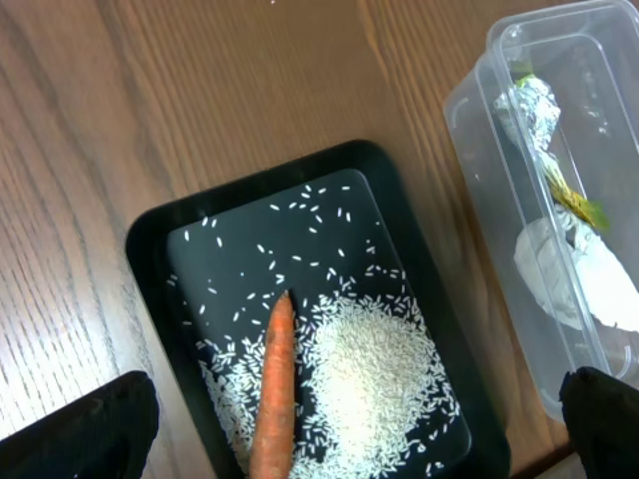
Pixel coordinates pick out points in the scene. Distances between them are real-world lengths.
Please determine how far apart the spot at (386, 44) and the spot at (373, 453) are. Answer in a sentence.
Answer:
A string stretched from the spot at (386, 44) to the spot at (373, 453) would measure 325 millimetres.
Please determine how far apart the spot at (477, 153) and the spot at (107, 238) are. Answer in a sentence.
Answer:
A string stretched from the spot at (477, 153) to the spot at (107, 238) would measure 273 millimetres.
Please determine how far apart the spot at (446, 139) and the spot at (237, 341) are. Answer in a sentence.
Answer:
A string stretched from the spot at (446, 139) to the spot at (237, 341) would measure 232 millimetres.
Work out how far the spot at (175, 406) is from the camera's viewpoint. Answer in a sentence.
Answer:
The range from the camera to the spot at (175, 406) is 300 millimetres.
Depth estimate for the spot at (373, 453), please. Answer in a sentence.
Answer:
The distance between the lens and the spot at (373, 453) is 317 millimetres.
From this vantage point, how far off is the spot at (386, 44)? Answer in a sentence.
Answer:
The distance between the lens and the spot at (386, 44) is 357 millimetres.
